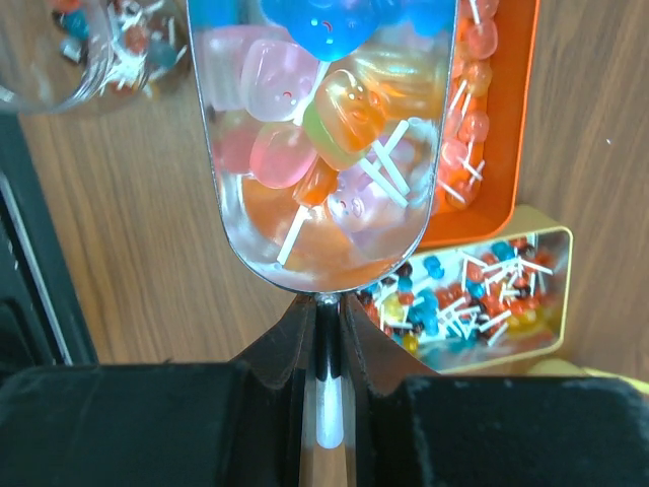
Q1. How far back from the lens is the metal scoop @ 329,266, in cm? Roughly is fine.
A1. Somewhere near 12 centimetres.

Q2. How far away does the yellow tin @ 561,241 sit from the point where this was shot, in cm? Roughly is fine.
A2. Close to 30 centimetres.

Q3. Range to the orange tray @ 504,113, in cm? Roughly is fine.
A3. Around 26 centimetres.

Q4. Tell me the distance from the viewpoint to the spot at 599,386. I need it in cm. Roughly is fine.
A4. It's 3 centimetres away.

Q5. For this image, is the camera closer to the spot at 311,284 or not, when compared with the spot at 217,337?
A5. yes

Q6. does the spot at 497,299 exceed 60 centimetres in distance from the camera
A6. no

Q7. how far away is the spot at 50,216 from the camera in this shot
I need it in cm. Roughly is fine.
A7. About 30 centimetres from the camera.

